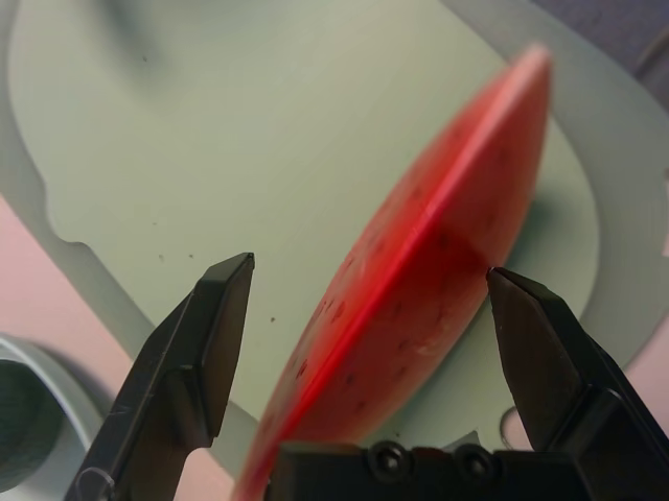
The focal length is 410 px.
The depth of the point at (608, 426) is 7.5 cm.
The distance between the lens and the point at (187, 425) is 8.5 cm.
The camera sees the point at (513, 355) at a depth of 10.4 cm.
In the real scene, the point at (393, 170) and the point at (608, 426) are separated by 10.8 cm, point to point.
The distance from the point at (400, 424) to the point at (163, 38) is 20.3 cm.
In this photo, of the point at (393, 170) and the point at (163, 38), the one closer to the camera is the point at (393, 170).
